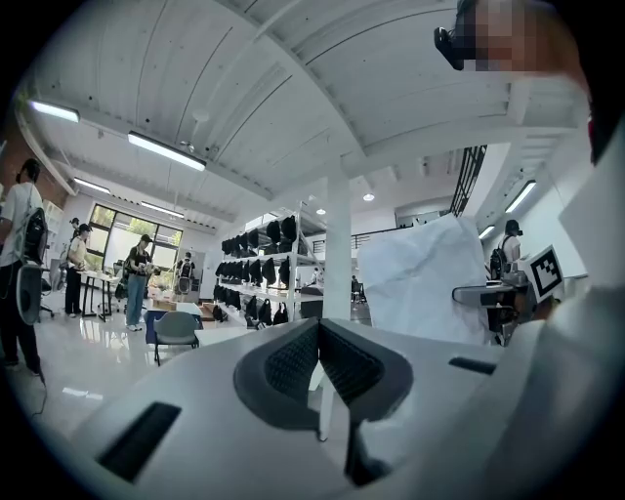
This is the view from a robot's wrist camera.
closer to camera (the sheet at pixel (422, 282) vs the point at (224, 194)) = sheet at pixel (422, 282)
